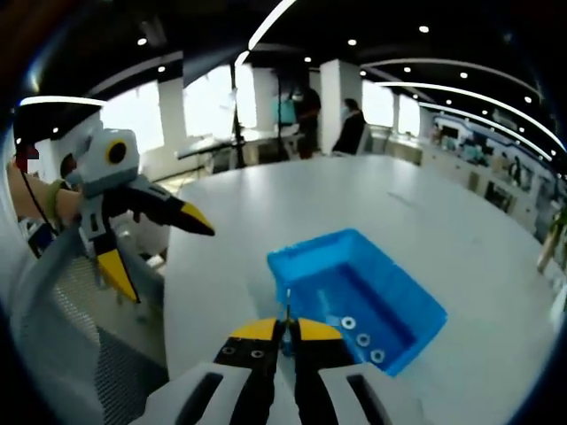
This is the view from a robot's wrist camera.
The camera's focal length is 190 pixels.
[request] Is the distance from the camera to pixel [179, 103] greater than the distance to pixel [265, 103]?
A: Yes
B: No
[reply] B
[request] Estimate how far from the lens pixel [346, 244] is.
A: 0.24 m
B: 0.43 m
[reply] A
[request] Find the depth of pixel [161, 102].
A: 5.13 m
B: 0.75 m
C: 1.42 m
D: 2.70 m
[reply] D
